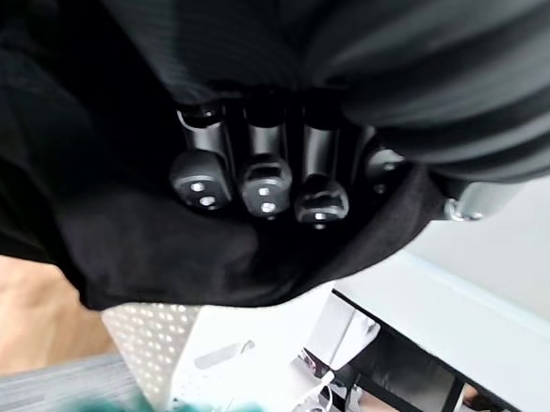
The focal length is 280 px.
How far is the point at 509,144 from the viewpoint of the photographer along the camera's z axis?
0.190ft

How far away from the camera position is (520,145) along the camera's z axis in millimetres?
58

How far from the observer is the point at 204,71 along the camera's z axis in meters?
0.077

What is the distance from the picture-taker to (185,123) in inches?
3.11

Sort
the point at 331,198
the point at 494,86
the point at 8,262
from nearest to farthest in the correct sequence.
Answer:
the point at 494,86
the point at 331,198
the point at 8,262

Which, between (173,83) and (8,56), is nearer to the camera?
(173,83)

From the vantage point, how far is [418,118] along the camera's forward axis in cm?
6.0

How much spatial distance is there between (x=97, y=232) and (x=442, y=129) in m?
0.097

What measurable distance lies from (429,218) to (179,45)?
92 millimetres

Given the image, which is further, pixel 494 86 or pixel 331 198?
pixel 331 198

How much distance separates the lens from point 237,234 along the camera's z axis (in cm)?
8.9

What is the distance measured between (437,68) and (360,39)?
0.015 m

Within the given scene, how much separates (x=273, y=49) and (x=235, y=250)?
0.057 metres

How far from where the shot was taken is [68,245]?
86mm

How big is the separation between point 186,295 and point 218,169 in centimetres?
4.1

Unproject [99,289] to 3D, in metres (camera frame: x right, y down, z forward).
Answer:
(-0.052, 0.025, 0.089)

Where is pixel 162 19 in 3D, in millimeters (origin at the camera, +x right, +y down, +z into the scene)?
(-26, -43, 67)

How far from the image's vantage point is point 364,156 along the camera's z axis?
0.263ft

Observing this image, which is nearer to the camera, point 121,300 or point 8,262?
point 121,300

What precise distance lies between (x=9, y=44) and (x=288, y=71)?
114 mm

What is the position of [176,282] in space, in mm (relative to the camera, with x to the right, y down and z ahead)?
(-30, 23, 89)

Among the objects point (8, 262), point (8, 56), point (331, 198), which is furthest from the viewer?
point (8, 262)

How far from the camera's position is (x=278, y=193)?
8.1 cm
